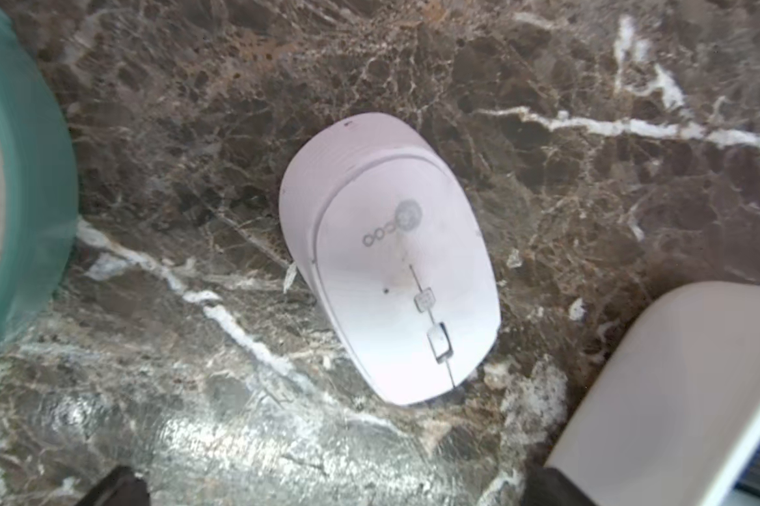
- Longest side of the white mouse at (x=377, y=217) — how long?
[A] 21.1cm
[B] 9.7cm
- B
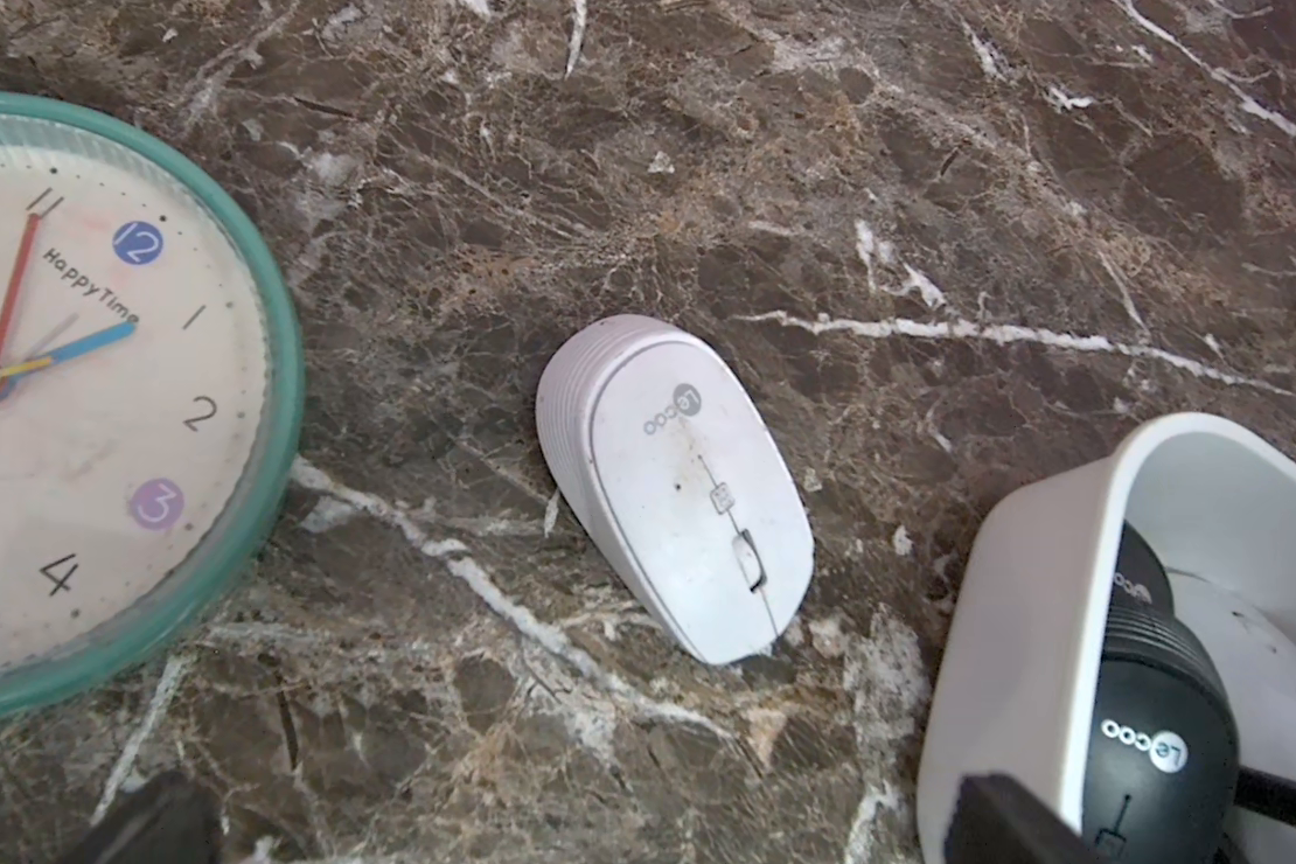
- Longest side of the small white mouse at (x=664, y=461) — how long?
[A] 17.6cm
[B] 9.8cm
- B
